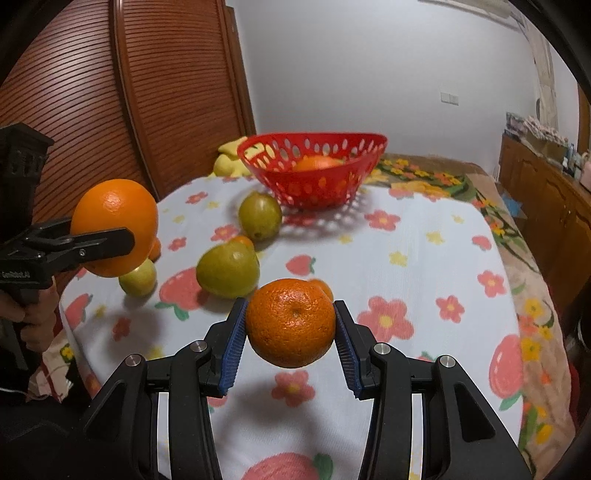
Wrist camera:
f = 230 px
Would the NumPy slice img[:, img.shape[1] // 2:] include the part of the flowered cloth at (401,177)? -> yes
Would a stick that only spans the distance from the camera to the large orange at (290,315) be long enough to touch the green fruit at (228,270) from the camera? -> no
Dragging both straight at the camera, does the green fruit at (228,270) reach it after the large orange at (290,315)? -> yes
